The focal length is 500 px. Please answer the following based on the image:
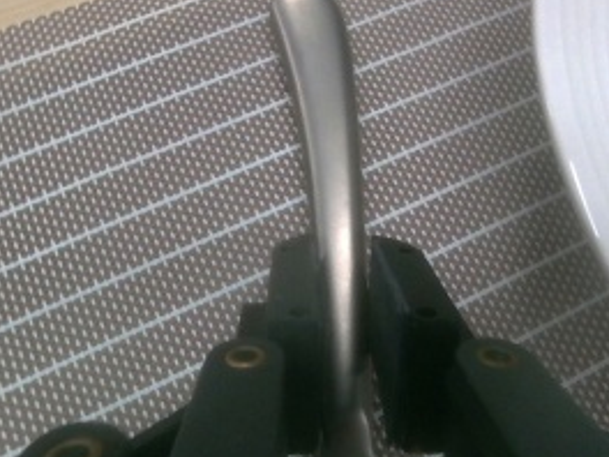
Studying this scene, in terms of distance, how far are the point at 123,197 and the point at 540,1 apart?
0.309 feet

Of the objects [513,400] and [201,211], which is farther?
[201,211]

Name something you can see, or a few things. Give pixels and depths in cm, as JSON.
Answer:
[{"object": "woven striped placemat", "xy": [38, 201], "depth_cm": 11.3}, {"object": "utensil", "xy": [324, 118], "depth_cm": 11.7}]

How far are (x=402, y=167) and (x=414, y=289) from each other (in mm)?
48

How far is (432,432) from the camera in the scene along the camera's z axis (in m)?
0.076

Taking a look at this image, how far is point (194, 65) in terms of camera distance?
0.411ft

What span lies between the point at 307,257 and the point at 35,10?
0.102 metres

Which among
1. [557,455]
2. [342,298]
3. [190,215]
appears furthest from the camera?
[190,215]

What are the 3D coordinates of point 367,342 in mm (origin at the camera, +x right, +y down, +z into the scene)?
(12, 21, 91)

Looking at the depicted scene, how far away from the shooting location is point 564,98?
0.293ft

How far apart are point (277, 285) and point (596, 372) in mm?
75

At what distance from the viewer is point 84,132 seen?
0.388ft

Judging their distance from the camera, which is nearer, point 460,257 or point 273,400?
point 273,400

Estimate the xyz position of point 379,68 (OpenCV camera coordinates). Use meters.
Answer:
(0.019, -0.040, 0.128)

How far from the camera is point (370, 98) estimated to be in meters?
0.125

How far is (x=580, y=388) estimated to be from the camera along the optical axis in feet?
0.350

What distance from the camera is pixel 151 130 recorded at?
0.119 metres

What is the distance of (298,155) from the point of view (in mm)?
116
